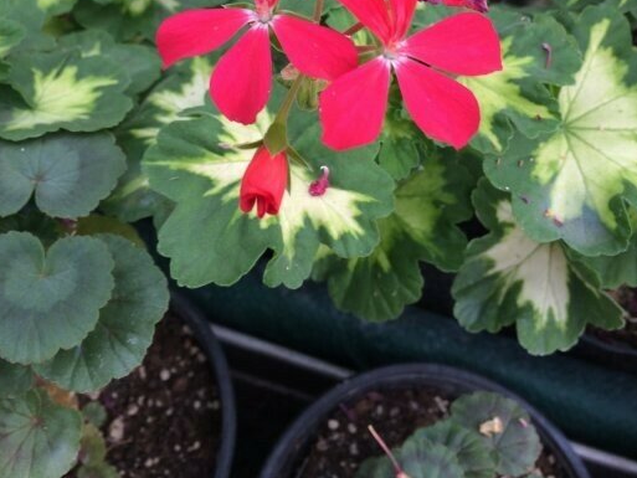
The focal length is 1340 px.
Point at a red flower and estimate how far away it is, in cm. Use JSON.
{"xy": [405, 54], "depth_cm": 35.8}
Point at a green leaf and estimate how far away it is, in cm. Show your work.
Position in the image: (243, 237)
Opposite edges: (152, 185), (388, 212)
Size in the image = √((388 − 152)² + (212 − 185)²) = 238 px
Actual size ≈ 7.2 cm
Distance from the camera = focal length × actual size ÷ size in the image = 1340 × 7.2 ÷ 238 = 40.5 cm
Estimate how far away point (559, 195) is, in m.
0.43
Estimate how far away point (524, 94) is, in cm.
42.2
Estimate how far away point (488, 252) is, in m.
0.50
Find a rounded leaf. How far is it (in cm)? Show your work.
Position in the image: (116, 324)
Opposite edges: (77, 391), (150, 257)
Size in the image = √((150 − 77)² + (391 − 257)²) = 153 px
Actual size ≈ 4.9 cm
Distance from the camera = focal length × actual size ÷ size in the image = 1340 × 4.9 ÷ 153 = 42.9 cm
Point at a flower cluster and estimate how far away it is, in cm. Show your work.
Position in the image: (335, 49)
Opposite edges: (159, 49), (494, 34)
Size in the image = √((494 − 159)² + (49 − 34)²) = 335 px
Actual size ≈ 8.9 cm
Distance from the camera = focal length × actual size ÷ size in the image = 1340 × 8.9 ÷ 335 = 35.6 cm
